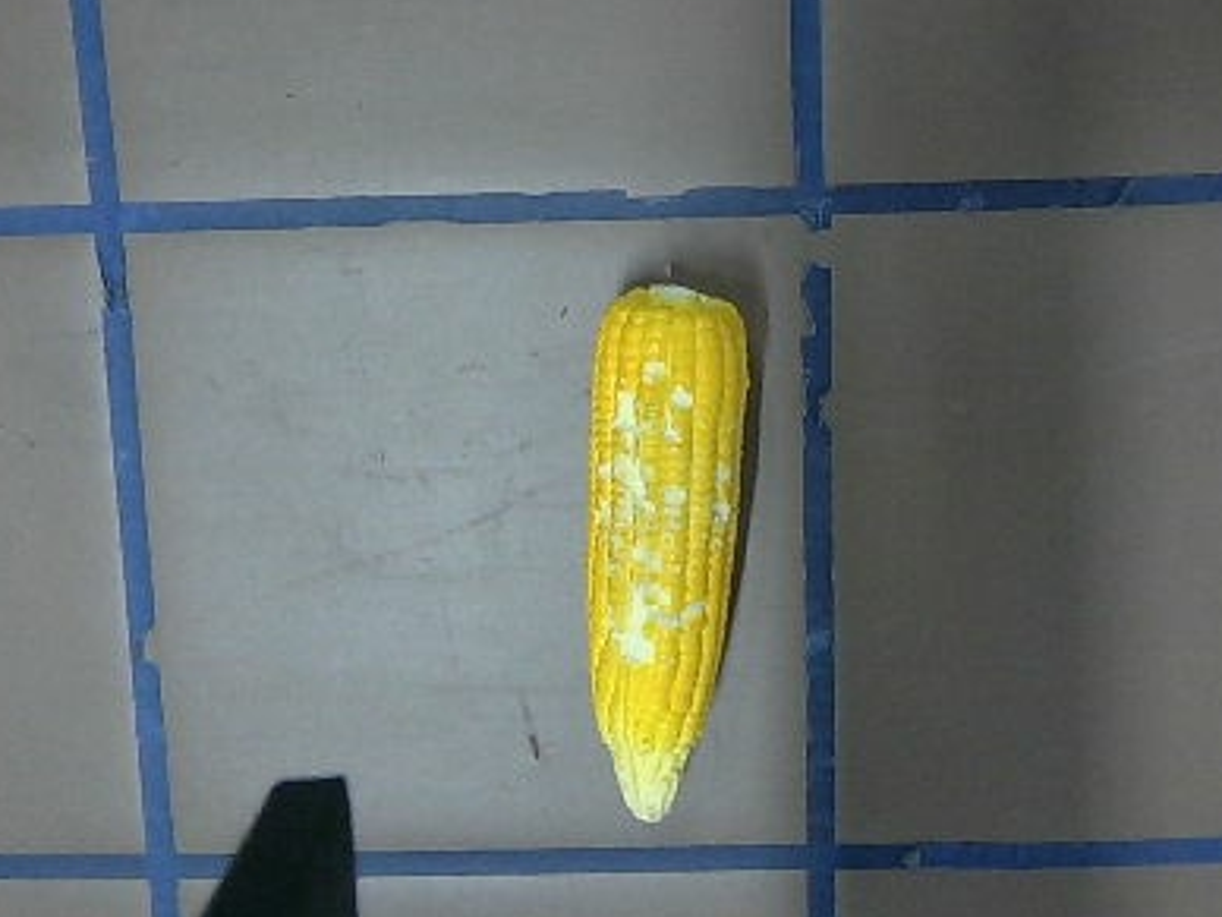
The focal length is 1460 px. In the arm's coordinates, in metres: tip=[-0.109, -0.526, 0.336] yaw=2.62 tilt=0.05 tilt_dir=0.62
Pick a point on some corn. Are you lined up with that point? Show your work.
Corn: pixel (675, 348)
Spot straight below the gripper: (733, 317)
Gap right in the picture ≈ -0.018 m
Gap up in the picture ≈ -0.007 m
Picture right, in the arm's axes = (cos(yaw), sin(yaw)) = (cos(2.62), sin(2.62)) = (-0.867, 0.498)
Picture up, in the arm's axes = (-sin(yaw), cos(yaw)) = (-0.498, -0.867)
Move = gap right * picture right + gap up * picture up = -0.018 * (-0.867, 0.498) + (-0.007) * (-0.498, -0.867) = (0.019, -0.003) m
New position = tip + move = (-0.109, -0.526) + (0.019, -0.003) = (-0.090, -0.529) m
Length of the move = sqrt(0.019^2 + (-0.003)^2) = 0.019 m
Lined up (within 0.02 m)? 0.019 < 0.02, so yes
